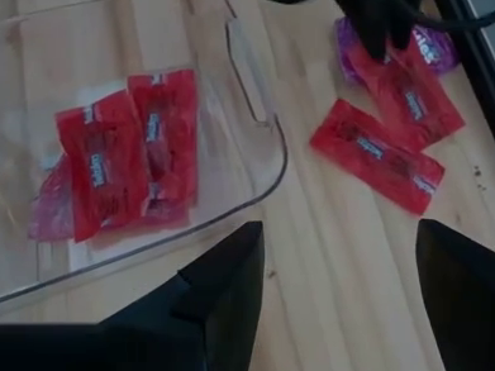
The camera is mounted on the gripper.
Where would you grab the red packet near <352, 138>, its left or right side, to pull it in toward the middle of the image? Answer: left
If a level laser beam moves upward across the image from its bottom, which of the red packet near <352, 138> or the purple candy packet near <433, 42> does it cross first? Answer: the red packet
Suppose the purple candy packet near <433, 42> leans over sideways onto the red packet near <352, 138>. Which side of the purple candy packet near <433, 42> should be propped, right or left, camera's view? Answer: left
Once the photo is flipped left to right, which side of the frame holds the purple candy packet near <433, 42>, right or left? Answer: left
